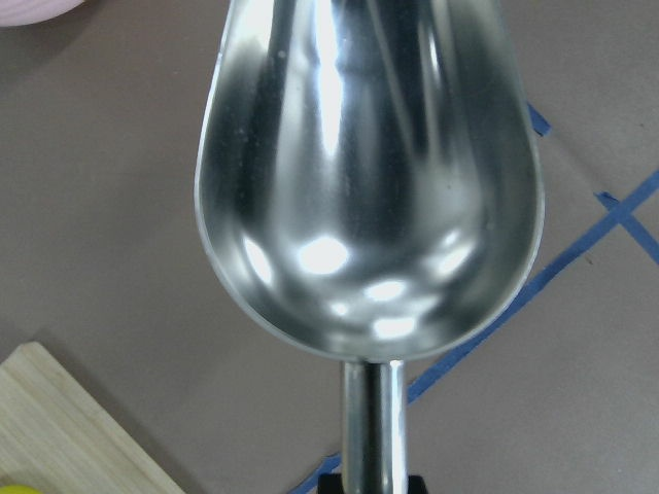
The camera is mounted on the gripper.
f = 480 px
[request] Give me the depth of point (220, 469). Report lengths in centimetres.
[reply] 31.8 centimeters.
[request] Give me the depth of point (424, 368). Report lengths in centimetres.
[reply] 31.9 centimeters.
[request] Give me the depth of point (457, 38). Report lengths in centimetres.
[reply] 15.7 centimeters.
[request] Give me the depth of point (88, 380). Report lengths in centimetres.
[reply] 32.3 centimeters.
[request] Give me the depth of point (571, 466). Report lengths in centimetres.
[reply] 31.4 centimeters.
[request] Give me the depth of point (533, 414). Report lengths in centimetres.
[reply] 31.6 centimeters.
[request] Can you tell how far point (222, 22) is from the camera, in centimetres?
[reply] 33.3 centimeters.
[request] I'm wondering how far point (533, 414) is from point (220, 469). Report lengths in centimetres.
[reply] 21.2 centimeters.
